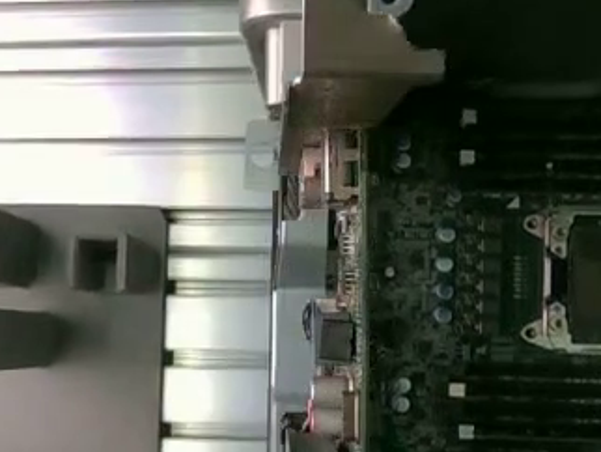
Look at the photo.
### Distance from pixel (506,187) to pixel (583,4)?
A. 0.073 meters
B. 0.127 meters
B.

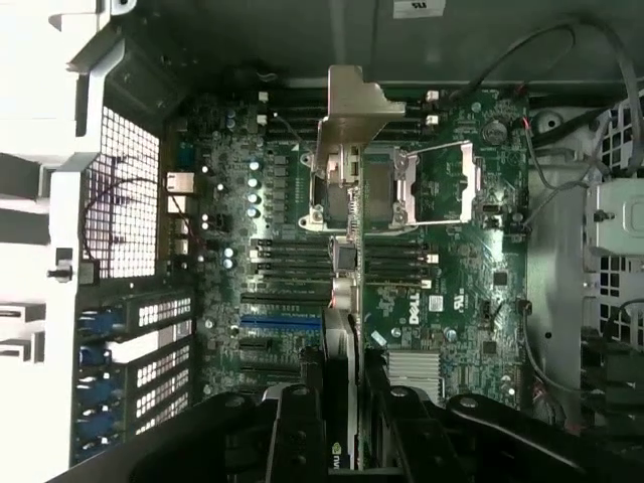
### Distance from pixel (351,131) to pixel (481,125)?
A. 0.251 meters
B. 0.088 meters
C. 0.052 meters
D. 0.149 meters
A.

